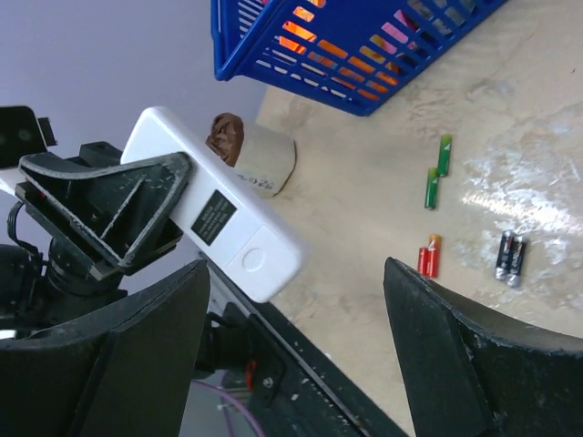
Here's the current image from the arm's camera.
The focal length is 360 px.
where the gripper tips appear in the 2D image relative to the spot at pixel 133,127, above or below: below
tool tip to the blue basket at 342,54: 30.4 cm
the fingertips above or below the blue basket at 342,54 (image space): below
